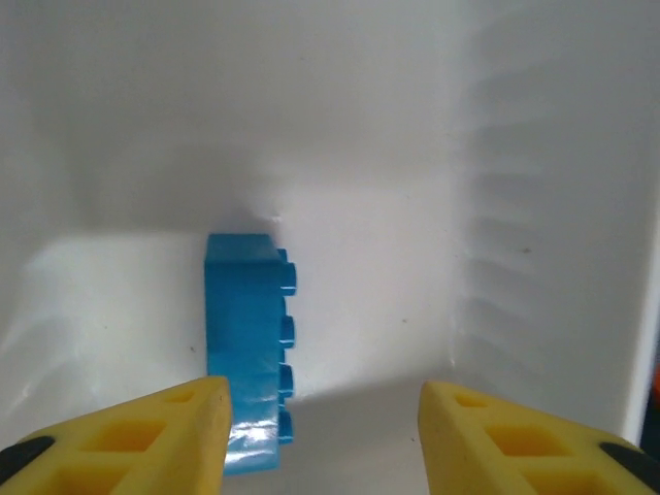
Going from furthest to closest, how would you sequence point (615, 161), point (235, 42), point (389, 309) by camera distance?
point (389, 309) > point (235, 42) > point (615, 161)

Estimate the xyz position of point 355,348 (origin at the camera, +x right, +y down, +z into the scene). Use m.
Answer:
(0.012, 0.037, 0.155)

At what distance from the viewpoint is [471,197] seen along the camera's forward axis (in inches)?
5.48

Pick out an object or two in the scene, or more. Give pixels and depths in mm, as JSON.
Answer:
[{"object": "tray floor", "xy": [413, 309], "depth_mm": 157}, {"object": "blue lego", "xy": [245, 351], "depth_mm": 104}]

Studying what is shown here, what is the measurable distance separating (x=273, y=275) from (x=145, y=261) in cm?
4.8

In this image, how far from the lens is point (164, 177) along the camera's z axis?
0.395 feet

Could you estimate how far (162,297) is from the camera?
0.130m

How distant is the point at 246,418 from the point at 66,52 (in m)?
0.108

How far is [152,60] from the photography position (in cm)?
11.1

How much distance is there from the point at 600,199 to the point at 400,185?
0.199 feet

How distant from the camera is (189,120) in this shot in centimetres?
11.8

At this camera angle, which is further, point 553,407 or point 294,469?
point 294,469

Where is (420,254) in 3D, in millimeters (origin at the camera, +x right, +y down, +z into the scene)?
(36, 1, 152)

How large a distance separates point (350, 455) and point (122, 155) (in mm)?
141

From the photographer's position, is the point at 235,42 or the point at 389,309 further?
the point at 389,309

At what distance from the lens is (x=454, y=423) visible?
7.2 cm

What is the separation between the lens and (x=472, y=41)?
12.6 centimetres

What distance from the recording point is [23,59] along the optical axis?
103 mm
